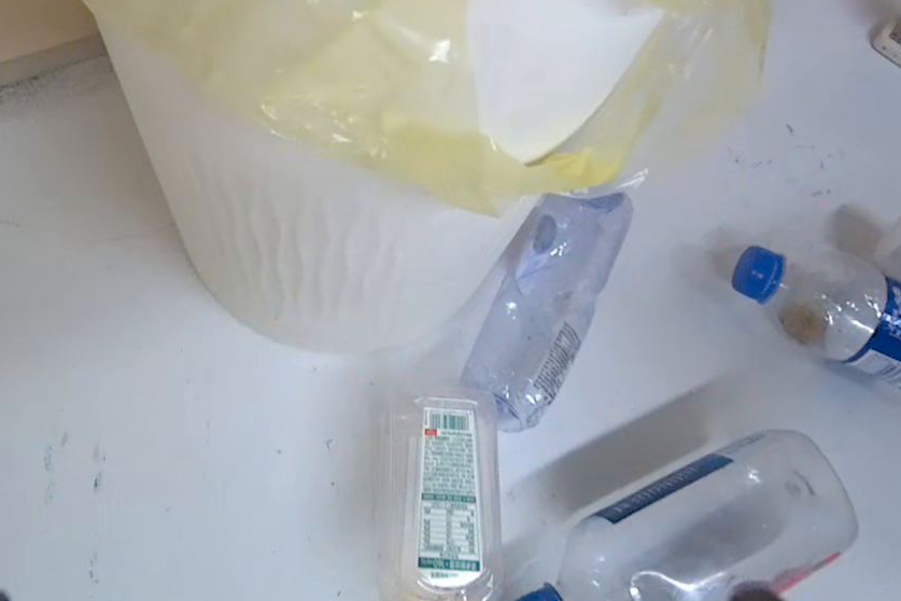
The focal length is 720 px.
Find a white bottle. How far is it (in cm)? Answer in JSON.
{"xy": [441, 493], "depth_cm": 34.6}
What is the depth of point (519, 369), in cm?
38.9
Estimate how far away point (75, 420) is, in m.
0.402
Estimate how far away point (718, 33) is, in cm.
24.5
